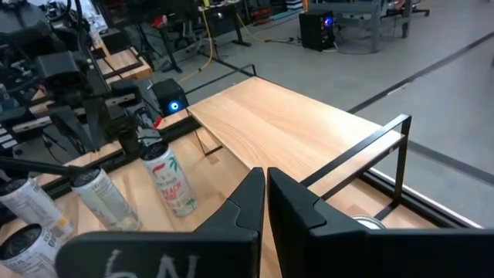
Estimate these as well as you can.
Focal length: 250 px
<question>If an object sitting exactly at the photo's centre swapped places with the black lid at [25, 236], which way would that object move, right or left?</question>
<answer>Left.</answer>
<question>After a left-right mirror of this image, would the black lid sit in the right or left half?</question>
<answer>Right.</answer>
